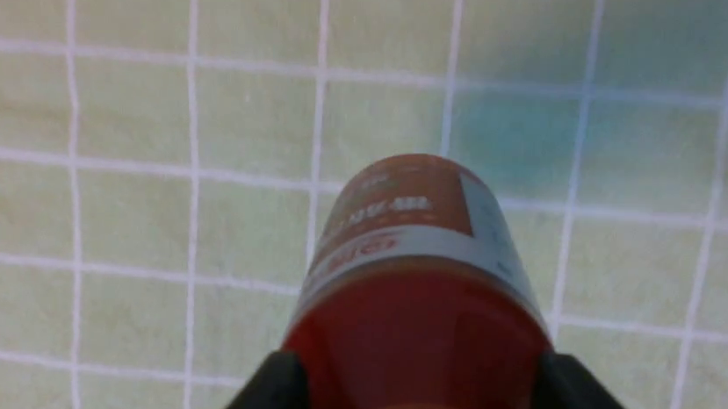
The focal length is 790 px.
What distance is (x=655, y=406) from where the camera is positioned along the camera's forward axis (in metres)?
0.292

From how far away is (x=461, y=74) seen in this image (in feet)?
0.931

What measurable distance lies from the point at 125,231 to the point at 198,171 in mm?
40

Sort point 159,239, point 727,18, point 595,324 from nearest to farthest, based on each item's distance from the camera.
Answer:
point 727,18 < point 595,324 < point 159,239

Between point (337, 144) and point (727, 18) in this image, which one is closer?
point (727, 18)

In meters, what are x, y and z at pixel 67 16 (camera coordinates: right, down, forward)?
(-0.111, -0.071, 0.307)

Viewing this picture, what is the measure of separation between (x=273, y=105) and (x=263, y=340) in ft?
0.305

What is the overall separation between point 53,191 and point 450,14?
0.560 feet

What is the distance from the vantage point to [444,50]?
11.15 inches

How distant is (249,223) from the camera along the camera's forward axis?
0.309m

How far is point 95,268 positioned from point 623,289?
207 mm

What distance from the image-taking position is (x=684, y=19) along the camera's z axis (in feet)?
0.871

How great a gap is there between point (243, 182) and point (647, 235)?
0.498ft

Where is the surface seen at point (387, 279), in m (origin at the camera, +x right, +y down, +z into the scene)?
(0.004, 0.012, 0.125)

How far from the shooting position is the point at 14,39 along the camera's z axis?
0.313 m

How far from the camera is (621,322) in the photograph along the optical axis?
28.9cm

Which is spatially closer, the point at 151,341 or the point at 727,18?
the point at 727,18

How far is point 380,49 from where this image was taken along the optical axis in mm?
287

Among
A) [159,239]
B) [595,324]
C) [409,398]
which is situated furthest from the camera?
[159,239]

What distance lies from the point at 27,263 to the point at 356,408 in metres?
0.258

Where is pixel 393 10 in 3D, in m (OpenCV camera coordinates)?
(0.011, -0.069, 0.284)

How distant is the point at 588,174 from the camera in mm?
282

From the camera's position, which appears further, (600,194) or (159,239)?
(159,239)
